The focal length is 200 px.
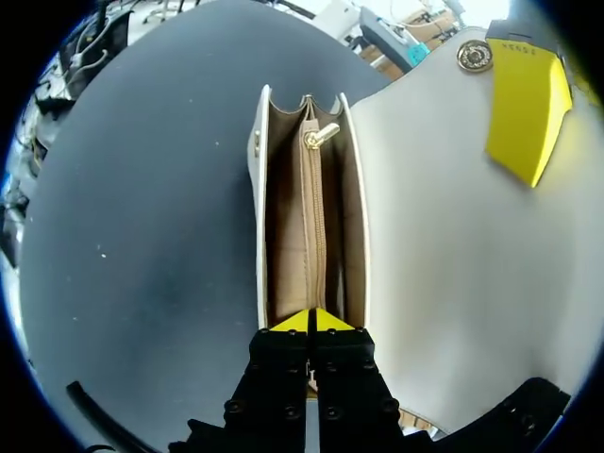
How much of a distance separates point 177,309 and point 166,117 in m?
0.20

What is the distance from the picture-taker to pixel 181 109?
0.15 metres

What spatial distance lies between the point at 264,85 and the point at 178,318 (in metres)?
0.30

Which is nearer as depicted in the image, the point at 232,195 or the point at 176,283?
the point at 176,283

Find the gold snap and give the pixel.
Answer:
(474, 56)

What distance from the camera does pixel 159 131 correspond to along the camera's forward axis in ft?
0.47

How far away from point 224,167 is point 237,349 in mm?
187

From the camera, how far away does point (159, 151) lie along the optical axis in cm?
14.4

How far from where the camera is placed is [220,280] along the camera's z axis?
171mm

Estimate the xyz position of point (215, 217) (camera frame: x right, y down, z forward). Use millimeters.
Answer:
(-93, -17, 175)

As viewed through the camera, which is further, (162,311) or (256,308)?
(256,308)

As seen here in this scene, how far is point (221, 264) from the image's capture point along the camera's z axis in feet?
0.57

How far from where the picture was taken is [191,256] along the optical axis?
0.520ft

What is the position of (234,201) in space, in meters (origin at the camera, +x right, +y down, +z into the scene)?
(-0.078, -0.033, 0.187)

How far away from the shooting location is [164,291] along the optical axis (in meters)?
0.14

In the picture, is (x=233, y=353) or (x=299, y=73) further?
(x=299, y=73)

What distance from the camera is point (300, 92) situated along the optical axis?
0.824ft

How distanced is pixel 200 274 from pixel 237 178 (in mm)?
102
